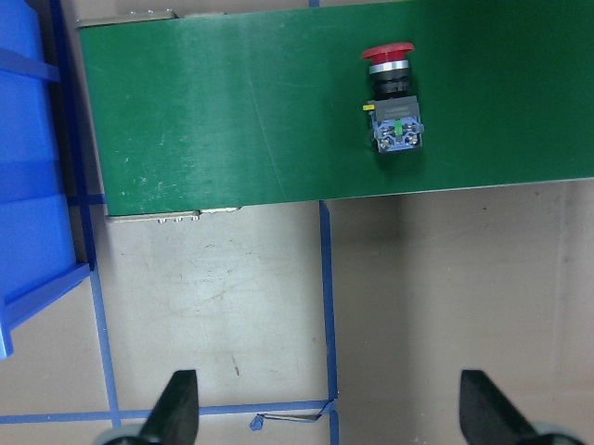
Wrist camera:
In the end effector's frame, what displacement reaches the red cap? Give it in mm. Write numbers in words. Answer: fifty-two millimetres right / one hundred sixty-seven millimetres up / one hundred eighty-five millimetres forward
